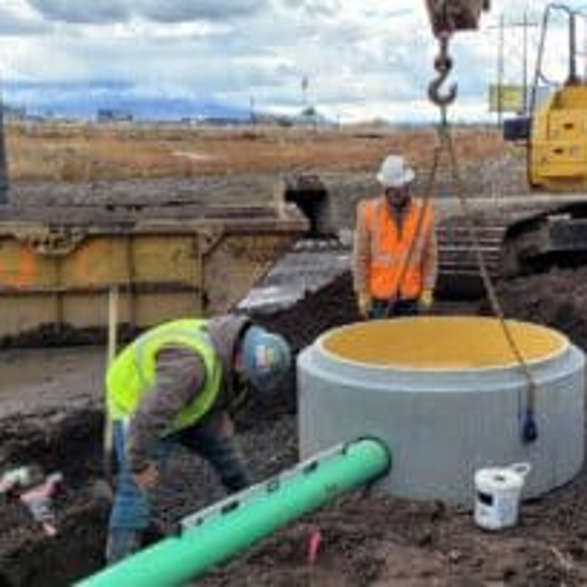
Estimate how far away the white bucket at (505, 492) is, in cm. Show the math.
Opposite edges: (501, 466), (501, 529)
Physical size ≈ 29.1 cm
Apparent size = 529 − 466 = 63 px
Focal length ≈ 1240 px
Distance from the camera = focal length × physical size ÷ apparent size = 1240 × 29.1 ÷ 63 = 572.8 cm
